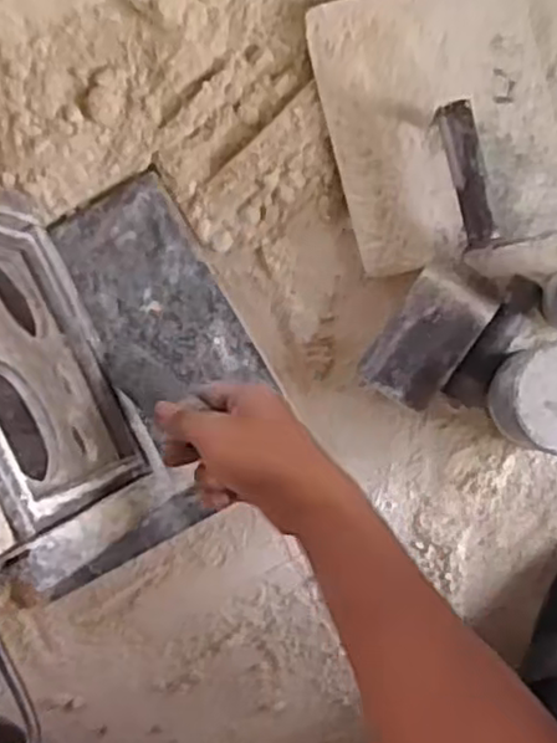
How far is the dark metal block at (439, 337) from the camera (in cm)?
60.4
